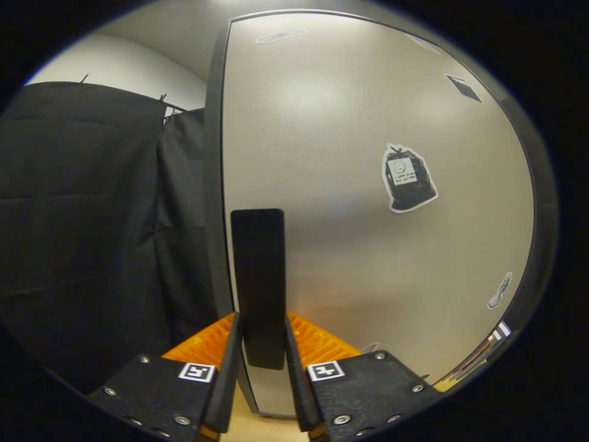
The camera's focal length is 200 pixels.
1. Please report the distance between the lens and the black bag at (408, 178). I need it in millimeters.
about 115 mm
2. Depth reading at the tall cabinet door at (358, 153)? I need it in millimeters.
about 119 mm
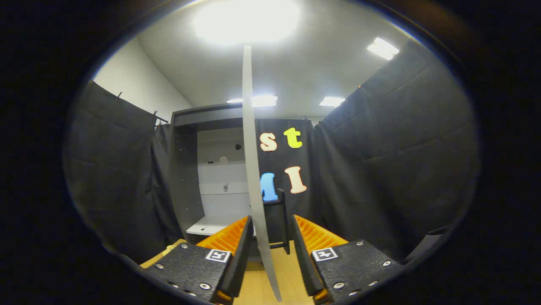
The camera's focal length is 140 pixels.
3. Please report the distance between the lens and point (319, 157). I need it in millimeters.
about 1404 mm
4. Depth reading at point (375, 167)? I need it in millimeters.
about 712 mm
